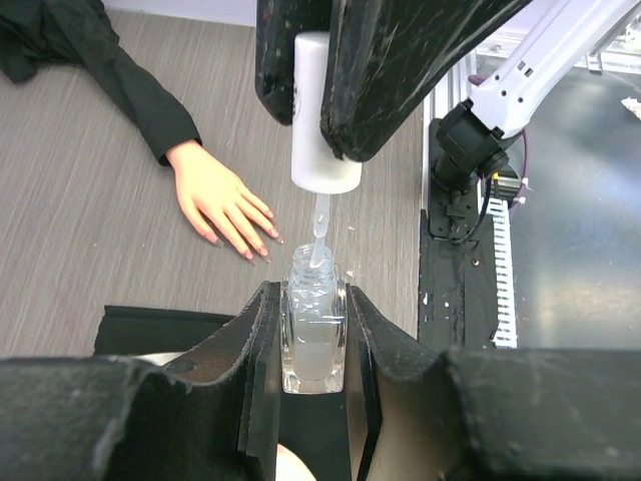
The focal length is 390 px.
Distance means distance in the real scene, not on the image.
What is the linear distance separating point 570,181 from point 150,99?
24.62 inches

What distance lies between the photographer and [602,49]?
2.216ft

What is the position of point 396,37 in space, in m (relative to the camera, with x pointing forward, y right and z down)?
(0.067, 0.013, -0.035)

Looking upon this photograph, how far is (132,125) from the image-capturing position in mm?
590

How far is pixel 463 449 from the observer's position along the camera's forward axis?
0.031m

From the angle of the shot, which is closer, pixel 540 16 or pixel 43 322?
pixel 43 322

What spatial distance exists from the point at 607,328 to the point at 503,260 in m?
0.157

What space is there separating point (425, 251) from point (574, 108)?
373 millimetres

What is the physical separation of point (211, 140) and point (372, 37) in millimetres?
563

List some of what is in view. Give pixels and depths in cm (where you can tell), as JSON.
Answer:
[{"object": "small clear bottle", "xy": [314, 336]}, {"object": "white cap", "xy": [311, 140], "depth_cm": 8.2}]

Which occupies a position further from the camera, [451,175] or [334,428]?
[451,175]

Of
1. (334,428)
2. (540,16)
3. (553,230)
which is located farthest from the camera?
(540,16)

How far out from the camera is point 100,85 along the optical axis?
1.916ft

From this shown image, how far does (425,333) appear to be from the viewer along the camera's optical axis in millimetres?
502

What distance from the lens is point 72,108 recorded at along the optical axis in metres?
0.595

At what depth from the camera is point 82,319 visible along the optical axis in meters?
0.486

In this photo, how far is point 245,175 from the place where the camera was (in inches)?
22.41

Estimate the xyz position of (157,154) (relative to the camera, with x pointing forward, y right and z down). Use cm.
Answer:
(53.3, -22.3, -12.0)
